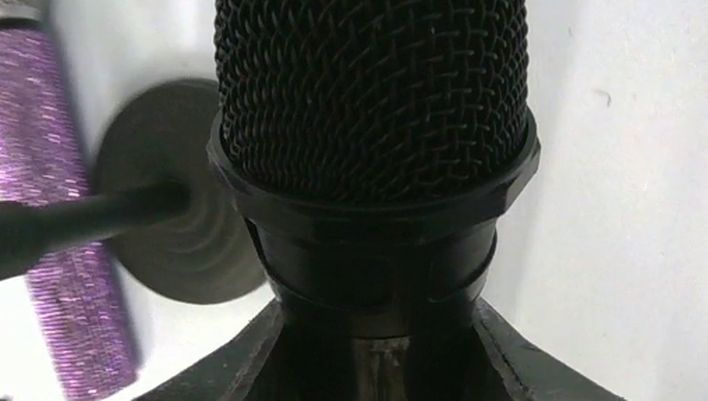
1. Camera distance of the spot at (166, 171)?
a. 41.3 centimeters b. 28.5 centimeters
b. 28.5 centimeters
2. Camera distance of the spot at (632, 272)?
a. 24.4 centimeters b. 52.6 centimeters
a. 24.4 centimeters
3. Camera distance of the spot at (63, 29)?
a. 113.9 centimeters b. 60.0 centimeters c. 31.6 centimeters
c. 31.6 centimeters
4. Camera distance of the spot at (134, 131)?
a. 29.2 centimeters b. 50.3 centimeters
a. 29.2 centimeters
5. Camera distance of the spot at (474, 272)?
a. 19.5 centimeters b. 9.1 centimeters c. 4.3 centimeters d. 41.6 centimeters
b. 9.1 centimeters
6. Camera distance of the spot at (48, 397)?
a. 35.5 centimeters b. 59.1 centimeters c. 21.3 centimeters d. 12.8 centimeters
a. 35.5 centimeters
